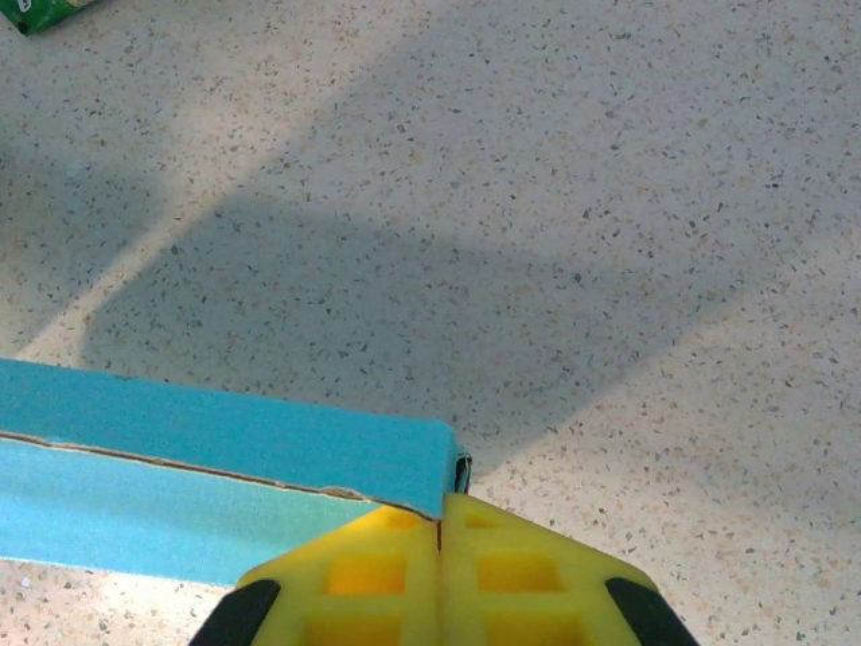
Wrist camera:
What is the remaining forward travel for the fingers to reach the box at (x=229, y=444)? 5 mm
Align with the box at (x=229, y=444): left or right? Left
